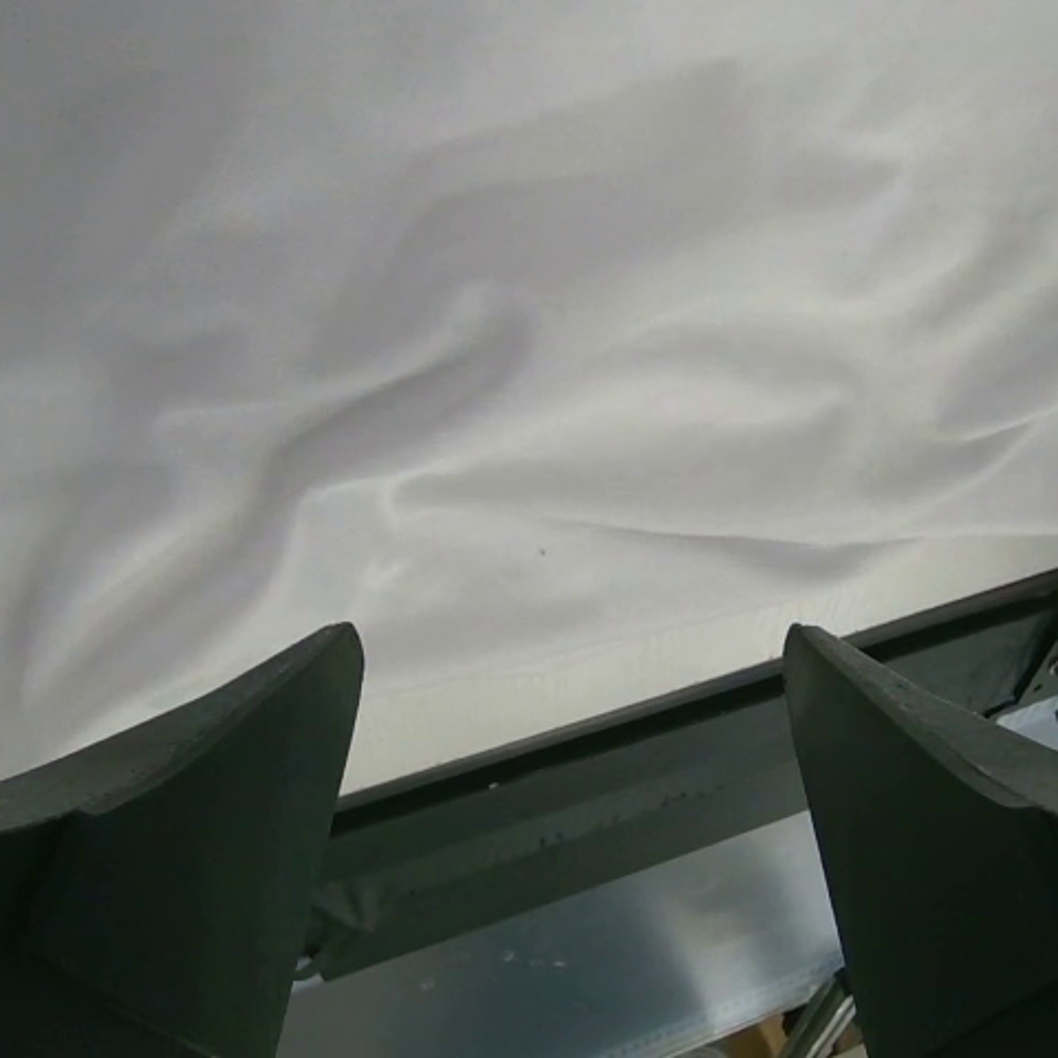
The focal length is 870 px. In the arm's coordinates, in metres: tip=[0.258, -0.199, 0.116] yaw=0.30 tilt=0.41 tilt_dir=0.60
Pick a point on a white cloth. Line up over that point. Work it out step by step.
White cloth: at (565, 347)
Going straight down, the gripper lands at: (417, 352)
Gap right in the picture ≈ 0.040 m
Gap up in the picture ≈ -0.007 m
Picture right, in the arm's axes = (cos(yaw), sin(yaw)) = (cos(0.30), sin(0.30)) = (0.955, 0.296)
Picture up, in the arm's axes = (-sin(yaw), cos(yaw)) = (-0.296, 0.955)
Move = gap right · picture right + gap up · picture up = 0.040 · (0.955, 0.296) + (-0.007) · (-0.296, 0.955) = (0.040, 0.005) m
Goal = tip + move = (0.258, -0.199) + (0.040, 0.005) = (0.298, -0.194) m
Length of the move = √(0.040² + 0.005²) = 0.040 m
Lined up to begin with (within 0.02 m)? 0.040 ≥ 0.02, so no
